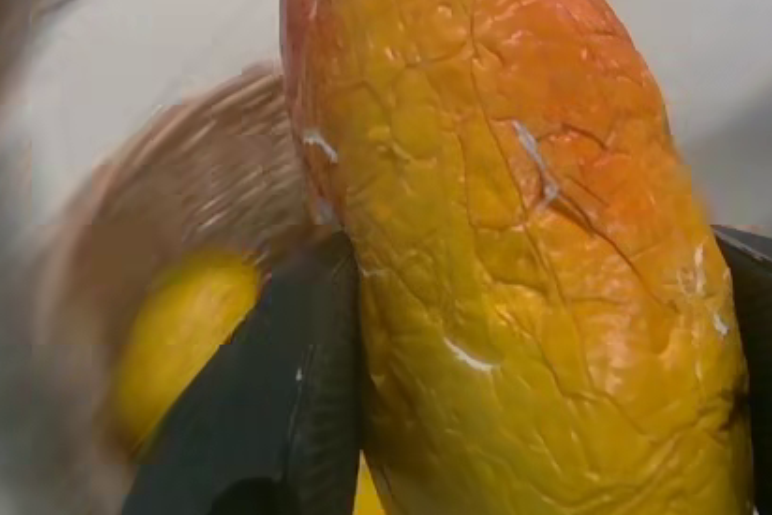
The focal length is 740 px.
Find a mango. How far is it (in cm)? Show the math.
Pixel: (508, 233)
Endpoints: (360, 273), (695, 202)
Size in pixels = √((695 − 360)² + (273 − 202)²) = 342 px
Real size ≈ 3.7 cm
Distance = focal length × real size ÷ size in pixels = 740 × 3.7 ÷ 342 = 8.0 cm
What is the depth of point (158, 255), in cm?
25.1
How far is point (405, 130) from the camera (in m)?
0.080
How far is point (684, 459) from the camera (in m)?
0.069
